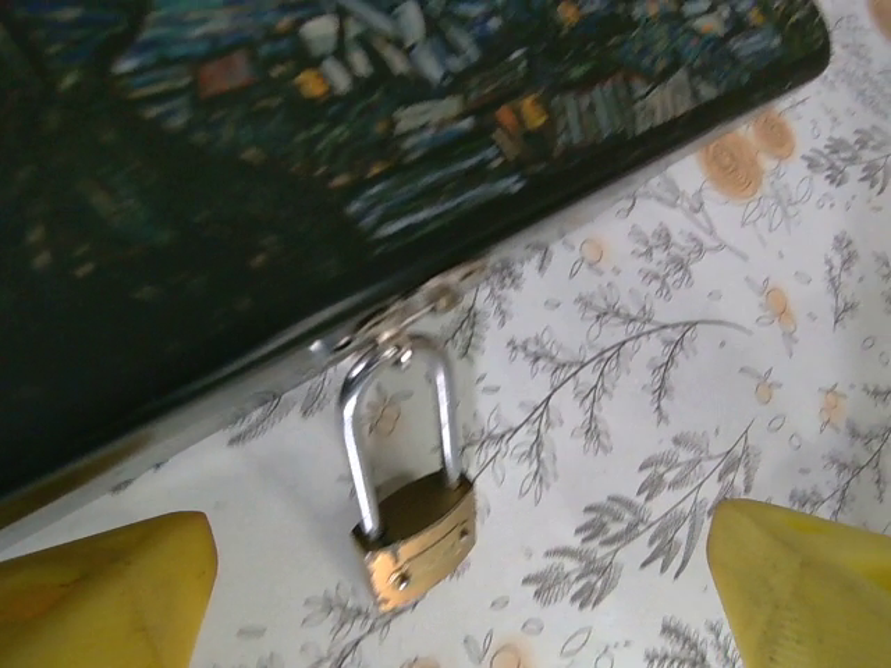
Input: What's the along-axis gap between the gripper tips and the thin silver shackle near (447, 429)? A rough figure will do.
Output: Looks like 5 cm.
